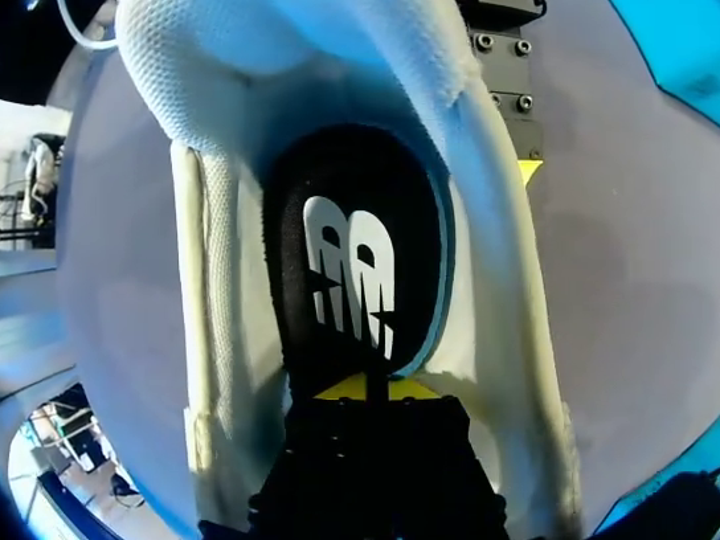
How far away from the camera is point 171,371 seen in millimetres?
158

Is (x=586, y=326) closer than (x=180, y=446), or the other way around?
(x=586, y=326)

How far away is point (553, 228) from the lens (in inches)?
4.45

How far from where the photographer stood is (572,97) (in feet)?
0.332

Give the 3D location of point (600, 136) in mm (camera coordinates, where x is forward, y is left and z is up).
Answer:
(101, -136, 77)

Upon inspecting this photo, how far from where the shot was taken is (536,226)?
4.51 inches

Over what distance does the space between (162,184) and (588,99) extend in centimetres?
27.3

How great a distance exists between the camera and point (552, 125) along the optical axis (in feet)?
0.349

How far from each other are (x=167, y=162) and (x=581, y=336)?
0.275 meters

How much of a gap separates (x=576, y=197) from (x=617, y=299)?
0.218 feet

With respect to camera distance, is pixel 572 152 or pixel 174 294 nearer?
pixel 572 152

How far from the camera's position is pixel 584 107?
0.100 metres

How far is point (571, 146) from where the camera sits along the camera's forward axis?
4.17 inches

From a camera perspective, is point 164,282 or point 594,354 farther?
point 164,282

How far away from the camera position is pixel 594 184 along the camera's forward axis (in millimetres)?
106

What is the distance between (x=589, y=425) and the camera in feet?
0.386

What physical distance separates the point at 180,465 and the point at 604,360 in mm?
351

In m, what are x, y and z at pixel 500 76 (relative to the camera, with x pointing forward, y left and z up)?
(0.062, -0.042, 0.060)

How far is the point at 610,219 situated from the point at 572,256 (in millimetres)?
37

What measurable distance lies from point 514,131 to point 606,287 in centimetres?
11.3

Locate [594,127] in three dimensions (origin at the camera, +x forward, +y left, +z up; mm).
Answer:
(101, -133, 82)
